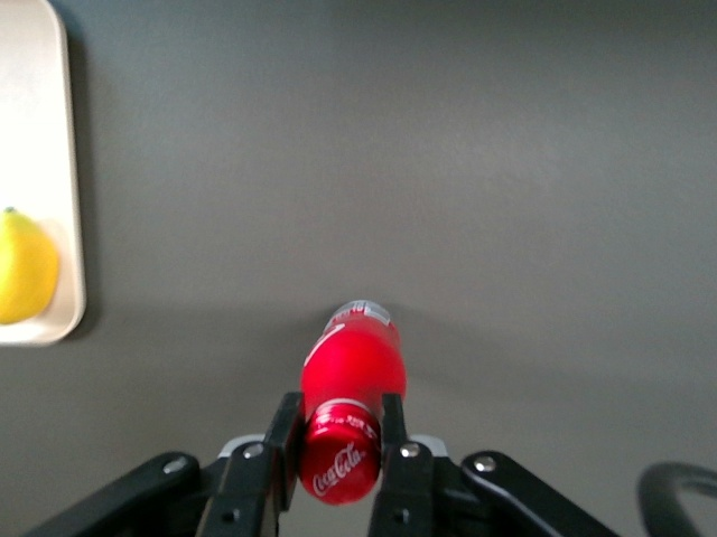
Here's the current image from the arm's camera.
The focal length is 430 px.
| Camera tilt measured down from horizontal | 83° |
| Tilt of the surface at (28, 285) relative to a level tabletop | 66° |
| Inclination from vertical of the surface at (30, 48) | 89° |
